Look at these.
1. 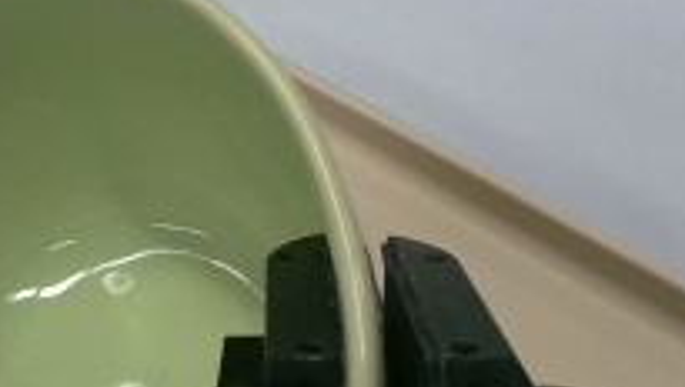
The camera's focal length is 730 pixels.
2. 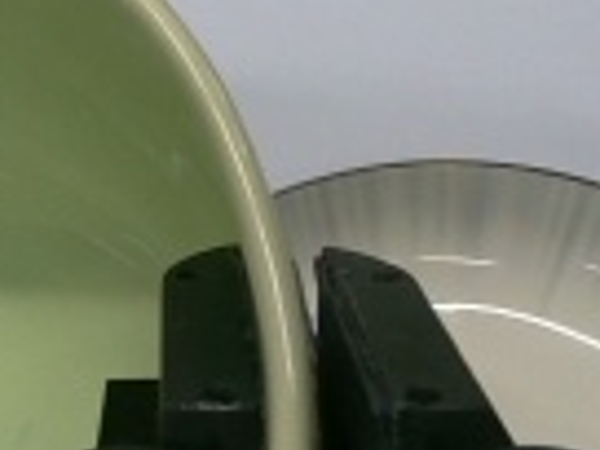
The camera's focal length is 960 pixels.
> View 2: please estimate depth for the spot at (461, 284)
Roughly 23 cm.
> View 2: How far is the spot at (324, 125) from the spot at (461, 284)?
They're about 7 cm apart.
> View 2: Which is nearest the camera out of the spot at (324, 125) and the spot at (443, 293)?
It's the spot at (443, 293).
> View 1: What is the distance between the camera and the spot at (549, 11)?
25 cm or so.
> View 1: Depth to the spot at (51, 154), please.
It's about 12 cm away.
